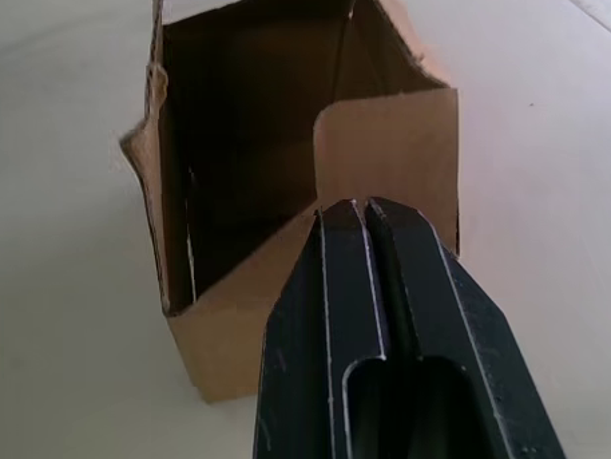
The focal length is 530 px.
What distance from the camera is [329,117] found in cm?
10.2

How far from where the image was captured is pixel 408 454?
0.067 meters

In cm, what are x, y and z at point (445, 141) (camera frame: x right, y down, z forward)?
(2.8, -1.8, 10.5)

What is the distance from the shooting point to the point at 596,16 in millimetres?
263

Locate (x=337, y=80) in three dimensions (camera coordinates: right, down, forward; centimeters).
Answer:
(1.2, -5.4, 19.0)

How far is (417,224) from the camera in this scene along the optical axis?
84 millimetres

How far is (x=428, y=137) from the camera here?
10.5 centimetres

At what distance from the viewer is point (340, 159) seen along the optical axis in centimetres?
10.4

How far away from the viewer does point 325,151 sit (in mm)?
103

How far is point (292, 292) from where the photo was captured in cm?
7.0

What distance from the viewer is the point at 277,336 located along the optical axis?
0.066m

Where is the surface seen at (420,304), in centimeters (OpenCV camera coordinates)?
(1.4, 0.9, 6.6)
